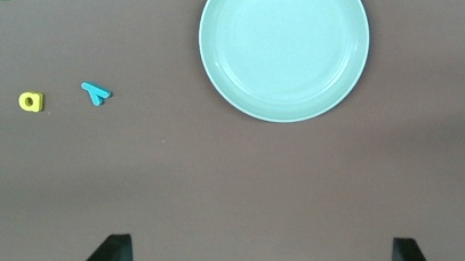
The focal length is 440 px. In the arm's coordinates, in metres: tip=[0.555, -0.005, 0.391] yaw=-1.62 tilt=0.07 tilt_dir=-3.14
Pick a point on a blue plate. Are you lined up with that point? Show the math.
Blue plate: at (283, 31)
Going straight down, the gripper lands at: (282, 77)
Error right in the picture: about 0.003 m
Error up in the picture: about 0.056 m
Picture right, in the arm's axes = (cos(yaw), sin(yaw)) = (cos(-1.62), sin(-1.62)) = (-0.049, -0.999)
Picture up, in the arm's axes = (-sin(yaw), cos(yaw)) = (0.999, -0.049)
Move = error right * picture right + error up * picture up = 0.003 * (-0.049, -0.999) + 0.056 * (0.999, -0.049) = (0.056, -0.006) m
Target = tip + move = (0.555, -0.005) + (0.056, -0.006) = (0.611, -0.011) m
Distance to move = sqrt(0.056^2 + (-0.006)^2) = 0.056 m
Lined up (within 0.02 m)? 0.056 >= 0.02, so no
